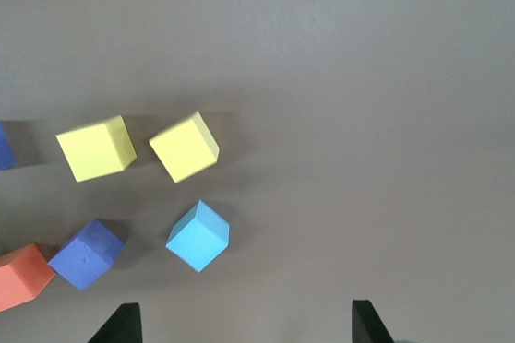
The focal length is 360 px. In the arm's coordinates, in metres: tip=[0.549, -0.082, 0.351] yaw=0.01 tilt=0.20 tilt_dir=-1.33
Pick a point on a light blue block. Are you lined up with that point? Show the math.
Light blue block: pixel (199, 236)
Where the gripper would land: (248, 143)
Gap right in the image ≈ -0.068 m
Gap up in the image ≈ -0.113 m
Image right, in the arm's axes = (cos(yaw), sin(yaw)) = (cos(0.01), sin(0.01)) = (1.000, 0.010)
Image up, in the arm's axes = (-sin(yaw), cos(yaw)) = (-0.010, 1.000)
Move = gap right × image right + gap up × image up = -0.068 × (1.000, 0.010) + (-0.113) × (-0.010, 1.000) = (-0.067, -0.114) m
New position = tip + move = (0.549, -0.082) + (-0.067, -0.114) = (0.482, -0.196) m
Length of the move = √((-0.067)² + (-0.114)²) = 0.132 m
Lined up (within 0.02 m)? 0.132 ≥ 0.02, so no
